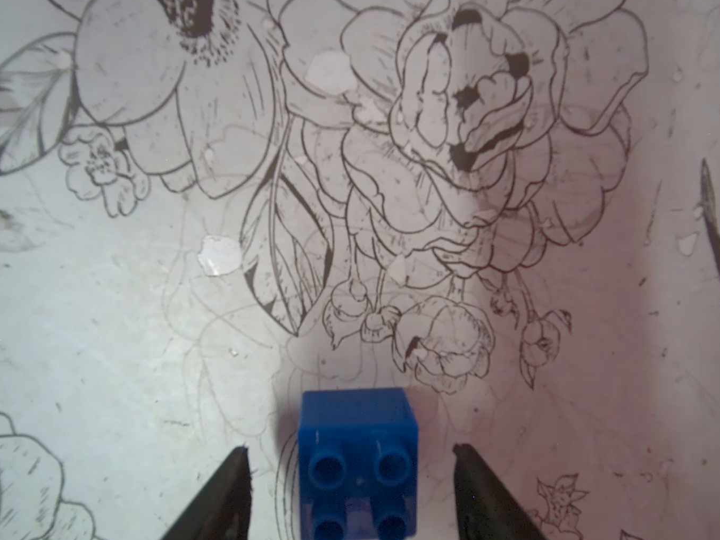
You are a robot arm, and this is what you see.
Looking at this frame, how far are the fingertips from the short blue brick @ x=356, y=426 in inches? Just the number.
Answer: 0.5
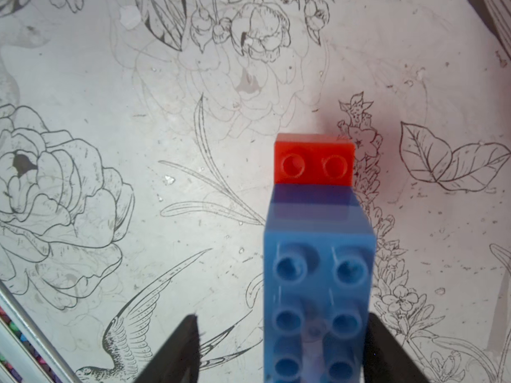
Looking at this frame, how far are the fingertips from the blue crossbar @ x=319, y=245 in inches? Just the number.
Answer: 1.5
